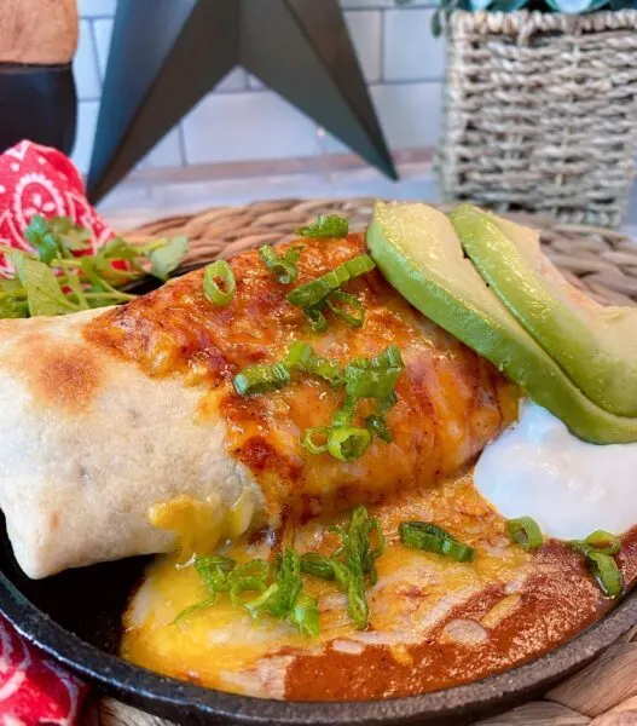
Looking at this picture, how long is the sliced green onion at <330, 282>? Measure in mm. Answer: 28 millimetres
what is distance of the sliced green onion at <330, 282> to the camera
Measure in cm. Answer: 37.4 centimetres
